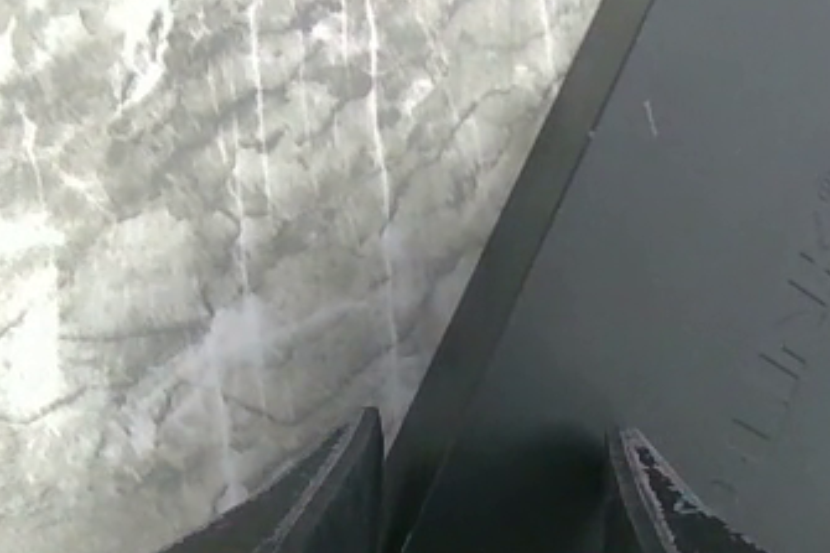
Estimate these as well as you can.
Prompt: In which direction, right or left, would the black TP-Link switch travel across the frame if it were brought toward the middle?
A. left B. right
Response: A

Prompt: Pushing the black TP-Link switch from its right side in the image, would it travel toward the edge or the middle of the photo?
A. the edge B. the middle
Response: B

